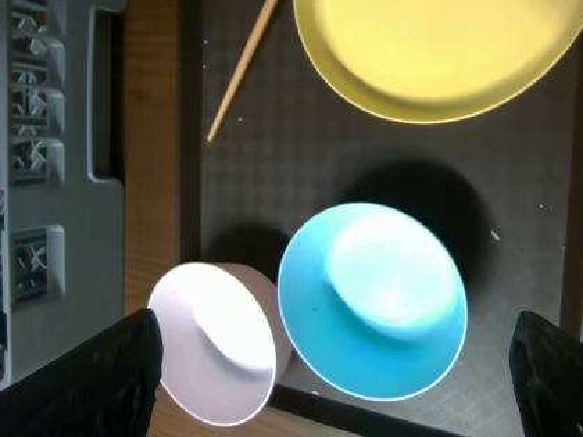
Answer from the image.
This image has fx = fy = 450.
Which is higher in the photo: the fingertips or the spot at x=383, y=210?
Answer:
The spot at x=383, y=210.
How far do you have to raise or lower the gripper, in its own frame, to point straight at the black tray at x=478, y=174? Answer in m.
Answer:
Down: 0.039m.
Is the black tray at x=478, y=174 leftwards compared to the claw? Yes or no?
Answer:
No.
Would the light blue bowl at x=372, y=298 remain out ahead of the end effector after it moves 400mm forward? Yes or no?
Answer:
No.
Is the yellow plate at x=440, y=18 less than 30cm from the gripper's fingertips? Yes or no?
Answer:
Yes.
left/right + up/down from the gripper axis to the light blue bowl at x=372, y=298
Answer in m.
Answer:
Right: 0.028m / down: 0.131m.
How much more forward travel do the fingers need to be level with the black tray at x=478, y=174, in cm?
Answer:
18.8cm.
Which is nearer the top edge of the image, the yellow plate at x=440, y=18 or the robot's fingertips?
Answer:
The yellow plate at x=440, y=18.
